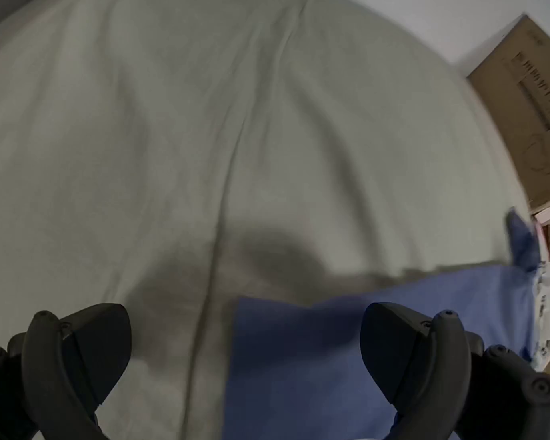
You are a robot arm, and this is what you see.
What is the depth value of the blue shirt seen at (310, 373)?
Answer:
Estimated at 9.2 centimeters.
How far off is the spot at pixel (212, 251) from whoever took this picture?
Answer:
Approximately 9.9 centimeters.
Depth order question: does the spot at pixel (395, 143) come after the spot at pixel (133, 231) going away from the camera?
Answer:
Yes
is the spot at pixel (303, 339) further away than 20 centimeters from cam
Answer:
No
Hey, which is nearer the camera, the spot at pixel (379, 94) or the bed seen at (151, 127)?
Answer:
The bed seen at (151, 127).
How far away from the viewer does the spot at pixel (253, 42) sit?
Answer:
The depth is 17.0 centimeters.
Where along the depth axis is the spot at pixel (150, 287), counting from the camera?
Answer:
Depth: 8.4 centimeters.
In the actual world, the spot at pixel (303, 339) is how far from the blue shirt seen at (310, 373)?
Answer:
1.8 centimeters or so.
